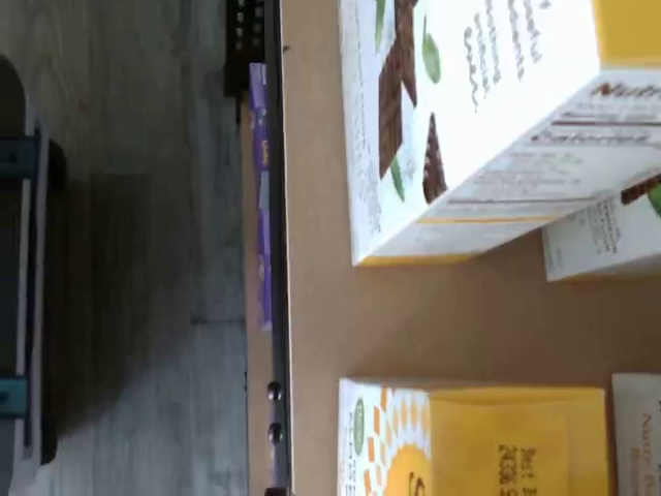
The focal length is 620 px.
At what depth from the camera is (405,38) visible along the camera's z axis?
0.601 feet

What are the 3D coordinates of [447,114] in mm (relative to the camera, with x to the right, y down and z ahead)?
(26, -35, 152)

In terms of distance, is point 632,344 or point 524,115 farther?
point 632,344

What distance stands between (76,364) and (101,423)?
0.311 ft

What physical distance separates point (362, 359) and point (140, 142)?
0.839 m

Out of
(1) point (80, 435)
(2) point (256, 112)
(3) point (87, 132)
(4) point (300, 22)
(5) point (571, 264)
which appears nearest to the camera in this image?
(5) point (571, 264)

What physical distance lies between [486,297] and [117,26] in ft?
3.130

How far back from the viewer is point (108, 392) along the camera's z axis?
36.86 inches

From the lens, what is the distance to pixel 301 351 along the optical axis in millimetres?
271

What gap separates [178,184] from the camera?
1008 mm

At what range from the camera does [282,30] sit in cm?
29.6

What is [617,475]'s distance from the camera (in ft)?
0.955

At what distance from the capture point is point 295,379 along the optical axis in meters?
0.269

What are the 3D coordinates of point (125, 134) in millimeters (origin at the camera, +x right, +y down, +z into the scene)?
(-344, -200, 1007)

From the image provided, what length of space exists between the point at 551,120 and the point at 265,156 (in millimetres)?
658

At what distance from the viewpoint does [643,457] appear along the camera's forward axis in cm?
27.2

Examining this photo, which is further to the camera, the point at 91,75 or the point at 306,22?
the point at 91,75

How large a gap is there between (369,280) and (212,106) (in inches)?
32.86

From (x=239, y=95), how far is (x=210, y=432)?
0.532m

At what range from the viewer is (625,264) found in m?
0.245

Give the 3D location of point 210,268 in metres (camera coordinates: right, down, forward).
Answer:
(-0.206, 0.014, 0.994)

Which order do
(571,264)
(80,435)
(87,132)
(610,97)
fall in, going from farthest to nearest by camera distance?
(87,132) > (80,435) > (571,264) > (610,97)

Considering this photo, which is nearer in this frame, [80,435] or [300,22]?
[300,22]
